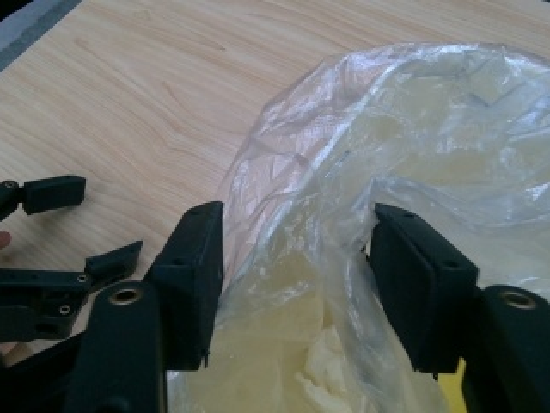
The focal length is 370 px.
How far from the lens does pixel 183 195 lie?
0.275 meters

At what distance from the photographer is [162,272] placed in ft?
0.232

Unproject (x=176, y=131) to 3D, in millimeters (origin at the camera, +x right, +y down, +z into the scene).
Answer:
(-80, -60, 299)

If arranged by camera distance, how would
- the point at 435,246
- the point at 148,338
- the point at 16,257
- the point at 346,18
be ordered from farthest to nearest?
the point at 346,18
the point at 16,257
the point at 435,246
the point at 148,338

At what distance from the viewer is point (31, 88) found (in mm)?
332

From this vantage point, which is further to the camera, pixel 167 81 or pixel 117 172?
pixel 167 81

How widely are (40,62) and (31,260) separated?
0.649ft

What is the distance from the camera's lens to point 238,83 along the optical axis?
1.024 ft

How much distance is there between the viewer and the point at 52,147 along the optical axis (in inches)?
12.00

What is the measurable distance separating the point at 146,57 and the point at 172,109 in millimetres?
68

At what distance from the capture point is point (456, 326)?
0.237 ft

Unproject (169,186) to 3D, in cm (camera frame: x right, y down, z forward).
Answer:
(-8.0, -1.5, 27.9)

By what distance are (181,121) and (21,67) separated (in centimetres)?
17.9

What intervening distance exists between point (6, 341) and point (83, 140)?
6.87 inches

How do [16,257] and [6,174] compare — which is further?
[6,174]

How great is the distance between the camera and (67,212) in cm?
27.8

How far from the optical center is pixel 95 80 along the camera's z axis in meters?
0.330
